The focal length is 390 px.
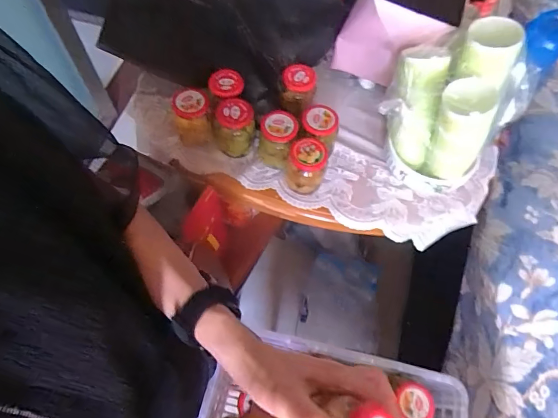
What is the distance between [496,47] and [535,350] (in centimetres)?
54.6

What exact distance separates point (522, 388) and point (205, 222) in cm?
68.4

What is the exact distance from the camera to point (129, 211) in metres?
0.363

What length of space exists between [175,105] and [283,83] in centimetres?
22.4

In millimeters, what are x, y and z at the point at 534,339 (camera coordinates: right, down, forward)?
(476, 243, 732)

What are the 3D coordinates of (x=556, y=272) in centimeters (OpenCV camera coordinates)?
(52.8, 12.1, 74.6)

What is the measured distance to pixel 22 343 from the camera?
214 mm

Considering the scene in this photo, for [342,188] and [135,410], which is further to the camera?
[342,188]

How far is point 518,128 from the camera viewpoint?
925mm

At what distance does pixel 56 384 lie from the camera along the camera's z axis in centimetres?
23.2

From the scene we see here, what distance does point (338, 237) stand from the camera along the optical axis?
4.573ft

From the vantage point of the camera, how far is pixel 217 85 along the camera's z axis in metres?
0.815

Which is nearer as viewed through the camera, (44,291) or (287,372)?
(44,291)

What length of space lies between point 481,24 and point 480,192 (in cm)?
36.0

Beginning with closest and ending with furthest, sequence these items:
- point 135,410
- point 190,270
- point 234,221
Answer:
point 135,410 < point 190,270 < point 234,221

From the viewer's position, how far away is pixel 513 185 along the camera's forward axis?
860 mm

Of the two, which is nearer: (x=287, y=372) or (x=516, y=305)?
(x=287, y=372)

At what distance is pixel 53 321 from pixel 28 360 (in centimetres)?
2.4

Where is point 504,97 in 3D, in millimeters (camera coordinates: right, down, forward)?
(372, -184, 646)

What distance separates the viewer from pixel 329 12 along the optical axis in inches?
33.44

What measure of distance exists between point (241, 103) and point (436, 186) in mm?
422

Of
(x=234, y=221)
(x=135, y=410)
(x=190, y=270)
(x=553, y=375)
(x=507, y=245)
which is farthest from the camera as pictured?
(x=234, y=221)

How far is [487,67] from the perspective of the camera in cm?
63.8
